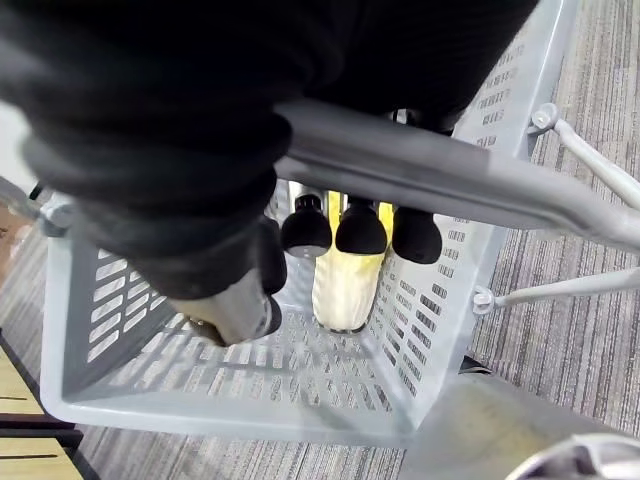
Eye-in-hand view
Please tell me whether the point at (319, 230) or the point at (374, 416) is farther from the camera.
Answer: The point at (374, 416)
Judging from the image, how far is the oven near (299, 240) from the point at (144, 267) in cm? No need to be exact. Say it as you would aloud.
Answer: Not in view
What's farther from the viewpoint: the point at (627, 226) or the point at (345, 430)?
Answer: The point at (345, 430)
